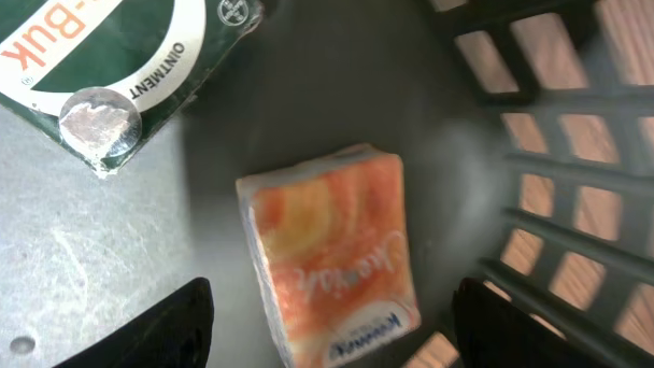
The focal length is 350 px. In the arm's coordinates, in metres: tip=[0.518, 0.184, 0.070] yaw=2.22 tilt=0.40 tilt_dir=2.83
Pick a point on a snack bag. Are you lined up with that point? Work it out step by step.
Snack bag: at (322, 207)
Going straight down, the gripper lands at: (306, 264)
Offset right in the picture ≈ 0.006 m
Offset up in the picture ≈ 0.019 m
Picture right, in the arm's axes = (cos(yaw), sin(yaw)) = (cos(2.22), sin(2.22)) = (-0.605, 0.797)
Picture up, in the arm's axes = (-sin(yaw), cos(yaw)) = (-0.797, -0.605)
Move = offset right × picture right + offset up × picture up = 0.006 × (-0.605, 0.797) + 0.019 × (-0.797, -0.605) = (-0.019, -0.007) m
Target = tip + move = (0.518, 0.184) + (-0.019, -0.007) = (0.499, 0.177) m
Length of the move = √((-0.019)² + (-0.007)²) = 0.02025 m
Lined up (within 0.02 m)? 0.02025 ≥ 0.02, so no
